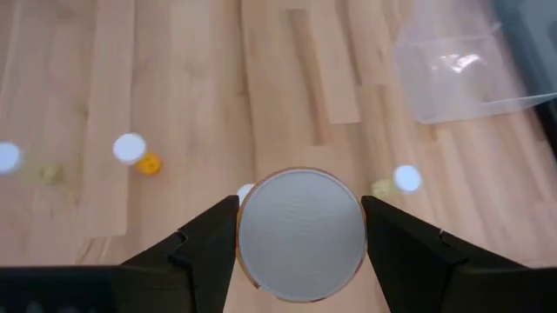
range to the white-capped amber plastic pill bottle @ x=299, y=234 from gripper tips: 0.5 inches
